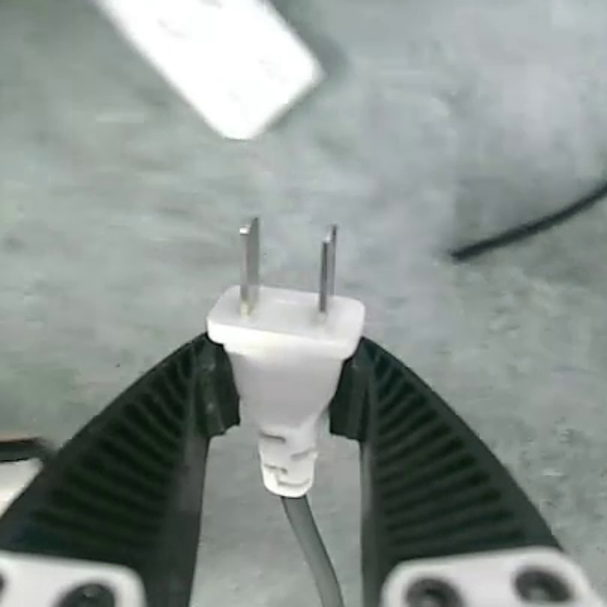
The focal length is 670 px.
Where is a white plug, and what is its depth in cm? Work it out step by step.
Pixel: (287, 337)
Endpoints: (208, 328), (339, 372)
Apparent size = sqrt((339 - 208)**2 + (372 - 328)**2) = 138 px
True size ~ 2.4 cm
Distance = focal length * true size / apparent size = 670 * 2.4 / 138 = 11.7 cm
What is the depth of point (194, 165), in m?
0.202
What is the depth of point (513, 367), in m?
0.234
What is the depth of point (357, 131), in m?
0.199
